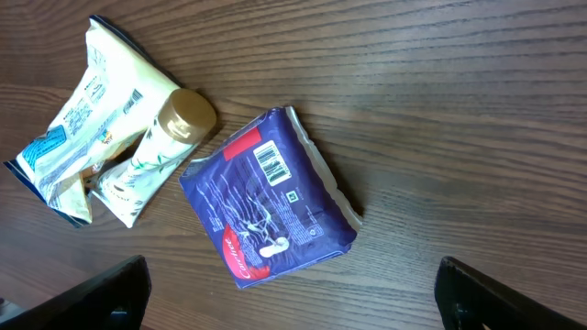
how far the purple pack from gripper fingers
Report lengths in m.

0.145 meters

